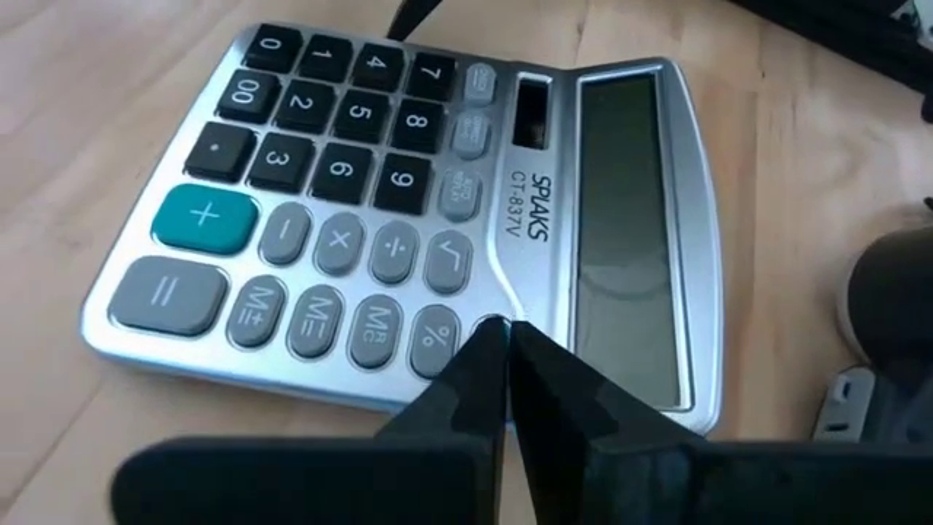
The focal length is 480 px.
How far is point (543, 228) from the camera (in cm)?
12.9
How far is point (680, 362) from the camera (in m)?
0.11
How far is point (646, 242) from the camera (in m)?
0.13
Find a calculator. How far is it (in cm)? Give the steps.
Position in the image: (423, 219)
Edge pixels: (138, 200), (719, 252)
Size in the image = sqrt((719 - 138)^2 + (252 - 200)^2) = 583 px
Physical size ≈ 15.0 cm
Depth = focal length * physical size / size in the image = 480 * 15.0 / 583 = 12.3 cm
